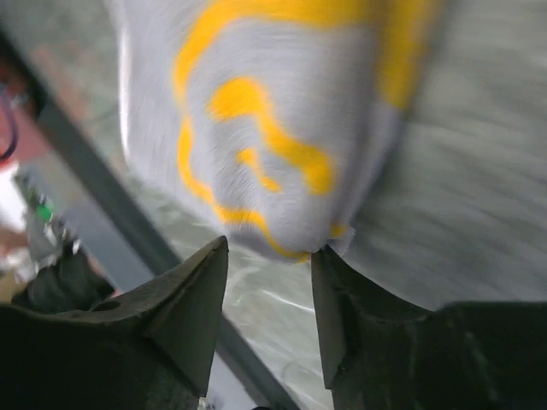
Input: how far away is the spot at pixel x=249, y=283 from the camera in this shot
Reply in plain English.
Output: The spot at pixel x=249, y=283 sits about 24.1 cm away.
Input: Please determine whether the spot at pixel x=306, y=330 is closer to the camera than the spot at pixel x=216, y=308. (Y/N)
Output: N
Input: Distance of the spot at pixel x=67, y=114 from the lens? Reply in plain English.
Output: Looks like 30.9 cm.
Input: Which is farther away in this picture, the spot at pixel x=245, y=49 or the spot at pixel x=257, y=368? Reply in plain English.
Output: The spot at pixel x=257, y=368, it's more distant.
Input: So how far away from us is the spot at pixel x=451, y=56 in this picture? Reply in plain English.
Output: I'd say 8.2 cm.
